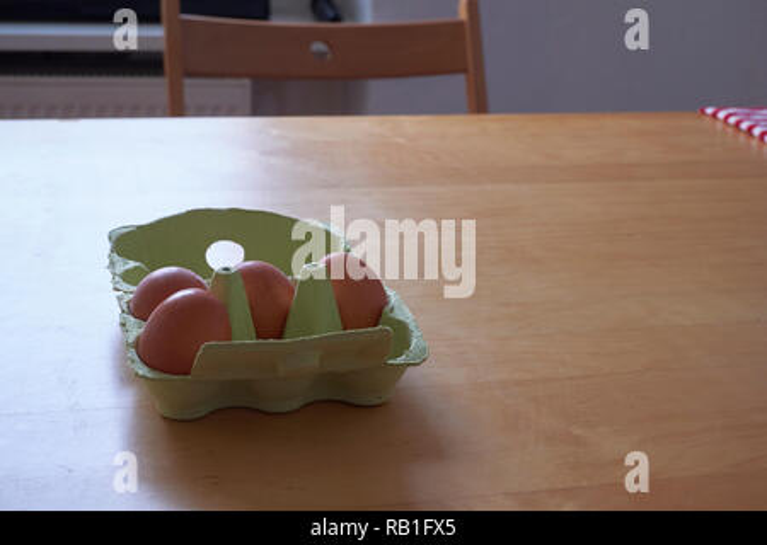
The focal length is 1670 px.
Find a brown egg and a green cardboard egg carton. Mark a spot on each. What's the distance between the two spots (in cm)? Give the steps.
Brown egg: pixel (183, 331), depth ~ 88.7 cm
Green cardboard egg carton: pixel (246, 355), depth ~ 87.4 cm
Difference across the image ~ 3.7 cm
Depth difference = 88.7 - 87.4 = 1.3 cm
Total distance = sqrt(difference across the image**2 + depth difference**2) = sqrt(3.7**2 + 1.3**2) = 3.9 cm
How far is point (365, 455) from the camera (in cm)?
88.0
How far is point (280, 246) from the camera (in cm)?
105.0
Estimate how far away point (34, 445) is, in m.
0.879
